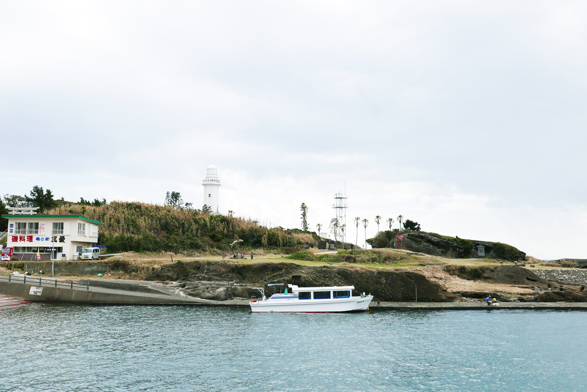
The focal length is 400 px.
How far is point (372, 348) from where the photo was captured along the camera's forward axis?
2533 centimetres

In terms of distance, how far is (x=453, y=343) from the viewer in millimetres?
26547

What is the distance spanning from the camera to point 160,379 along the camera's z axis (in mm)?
19469

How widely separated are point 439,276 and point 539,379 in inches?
1249

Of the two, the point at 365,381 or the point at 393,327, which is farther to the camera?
the point at 393,327

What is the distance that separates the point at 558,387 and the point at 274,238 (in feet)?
187

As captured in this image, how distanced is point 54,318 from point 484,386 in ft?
106

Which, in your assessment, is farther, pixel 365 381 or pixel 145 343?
pixel 145 343

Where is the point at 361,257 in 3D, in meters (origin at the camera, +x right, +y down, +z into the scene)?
(9.91, 8.90, 57.50)

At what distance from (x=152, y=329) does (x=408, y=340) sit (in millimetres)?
18410

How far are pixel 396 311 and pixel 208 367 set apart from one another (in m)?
23.3

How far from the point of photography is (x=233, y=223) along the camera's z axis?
253 ft

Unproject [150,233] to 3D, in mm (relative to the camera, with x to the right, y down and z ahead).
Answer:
(-24211, 6349, 67250)

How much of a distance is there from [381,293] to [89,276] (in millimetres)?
35665

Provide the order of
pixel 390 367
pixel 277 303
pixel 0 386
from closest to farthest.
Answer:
pixel 0 386 → pixel 390 367 → pixel 277 303

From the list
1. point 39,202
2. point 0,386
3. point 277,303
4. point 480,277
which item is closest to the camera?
point 0,386

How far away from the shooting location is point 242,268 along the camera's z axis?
4825 centimetres

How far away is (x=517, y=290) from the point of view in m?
46.2

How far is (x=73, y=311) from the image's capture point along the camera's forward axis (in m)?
36.9

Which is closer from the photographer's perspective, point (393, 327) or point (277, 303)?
point (393, 327)

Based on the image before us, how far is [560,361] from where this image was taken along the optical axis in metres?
23.0

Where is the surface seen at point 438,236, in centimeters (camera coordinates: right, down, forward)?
(2795, 774, 7644)

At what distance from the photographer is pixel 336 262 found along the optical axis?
52.8 m
